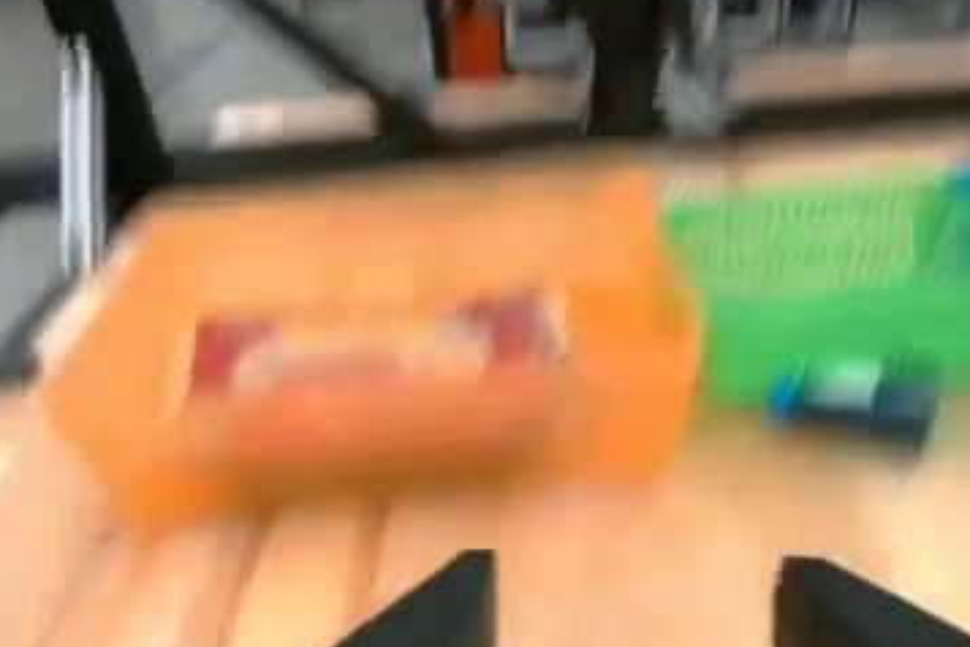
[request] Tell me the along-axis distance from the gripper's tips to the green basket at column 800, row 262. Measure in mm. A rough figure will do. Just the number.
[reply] 357
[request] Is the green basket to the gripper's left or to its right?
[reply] right
